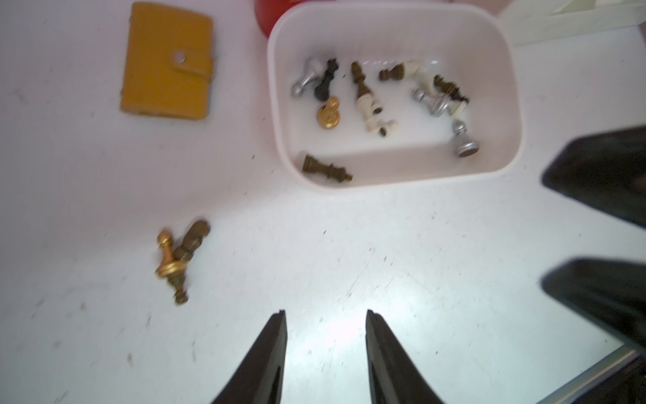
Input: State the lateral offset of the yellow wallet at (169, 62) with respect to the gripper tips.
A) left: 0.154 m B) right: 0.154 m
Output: A) left: 0.154 m
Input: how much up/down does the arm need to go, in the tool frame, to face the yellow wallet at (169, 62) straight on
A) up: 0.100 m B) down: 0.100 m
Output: A) up: 0.100 m
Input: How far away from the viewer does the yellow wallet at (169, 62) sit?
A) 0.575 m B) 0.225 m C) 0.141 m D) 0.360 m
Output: B) 0.225 m
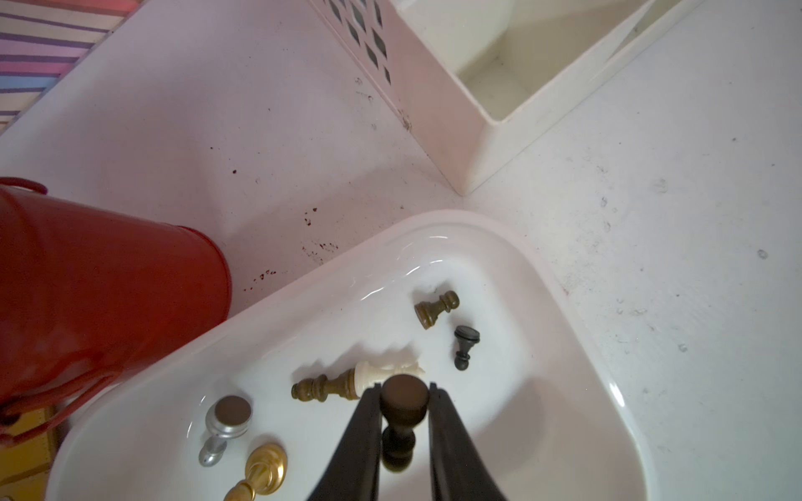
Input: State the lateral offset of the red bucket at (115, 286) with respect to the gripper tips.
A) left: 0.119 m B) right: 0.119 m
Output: A) left: 0.119 m
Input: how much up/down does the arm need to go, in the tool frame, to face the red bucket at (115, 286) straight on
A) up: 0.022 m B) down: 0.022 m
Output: A) up: 0.022 m
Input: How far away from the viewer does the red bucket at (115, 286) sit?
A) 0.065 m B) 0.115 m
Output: B) 0.115 m
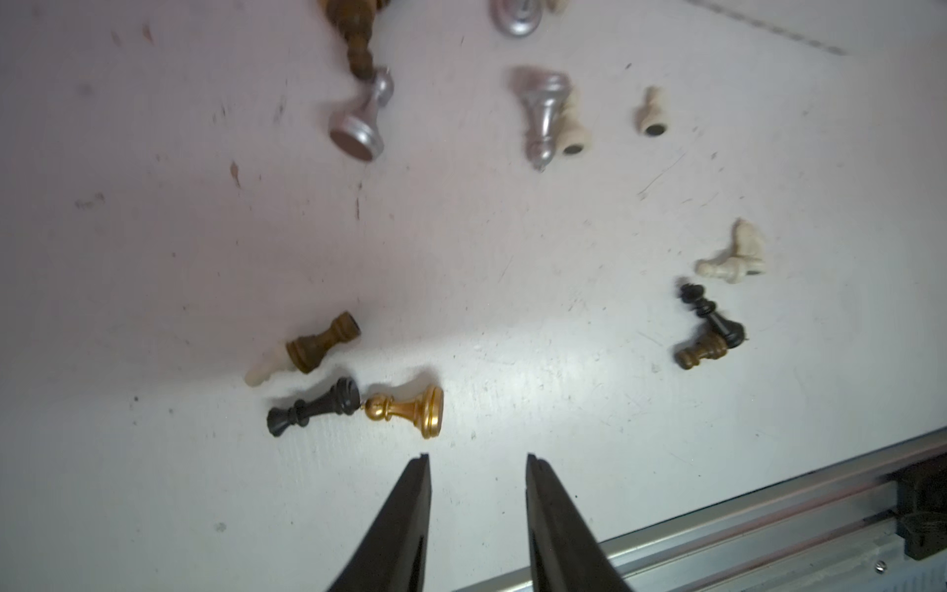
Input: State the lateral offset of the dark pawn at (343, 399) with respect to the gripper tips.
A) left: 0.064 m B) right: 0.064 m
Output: A) left: 0.064 m
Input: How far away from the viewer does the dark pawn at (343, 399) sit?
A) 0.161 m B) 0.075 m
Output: A) 0.161 m
